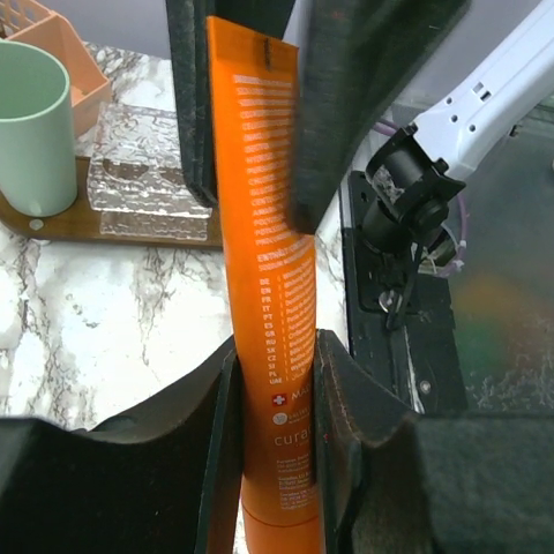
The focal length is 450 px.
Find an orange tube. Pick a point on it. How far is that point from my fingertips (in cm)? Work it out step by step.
Where the fingertips would meet: pixel (282, 339), depth ≈ 14.9 cm
Orange tube: pixel (270, 260), depth ≈ 9.8 cm
Forward = object depth - fingertip depth = 9.8 - 14.9 = -5.1 cm
Right of the fingertips ≈ 0.0 cm
Down from the fingertips ≈ -2.3 cm
Straight-line distance = √(forward² + right² + down²) = √((-5.1)² + 0.0² + (-2.3)²) = 5.6 cm
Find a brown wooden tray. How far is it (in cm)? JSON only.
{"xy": [77, 224], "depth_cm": 42.6}
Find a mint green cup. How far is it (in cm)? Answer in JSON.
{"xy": [4, 89], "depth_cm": 36.7}
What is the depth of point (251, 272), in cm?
9.9
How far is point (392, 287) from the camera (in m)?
0.510
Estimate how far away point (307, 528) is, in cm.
12.8
